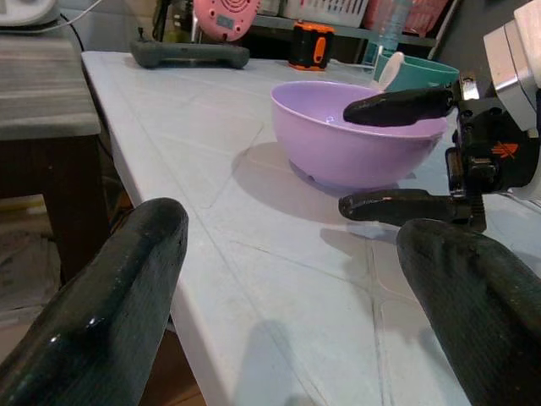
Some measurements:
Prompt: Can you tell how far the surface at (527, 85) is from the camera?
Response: approximately 14.7 centimeters

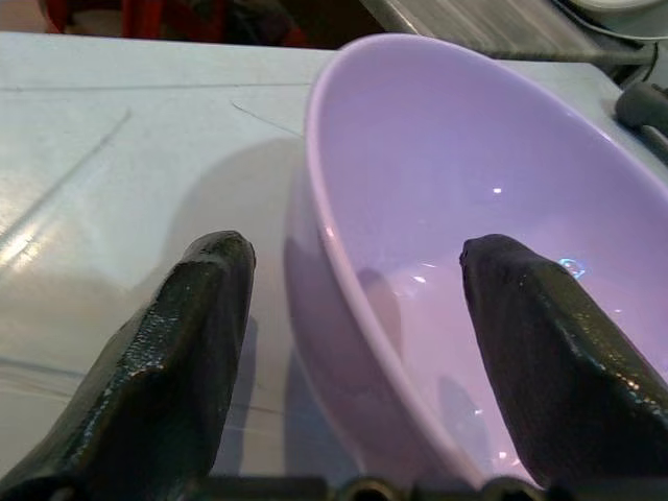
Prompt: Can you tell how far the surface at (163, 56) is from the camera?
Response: approximately 16.8 centimeters

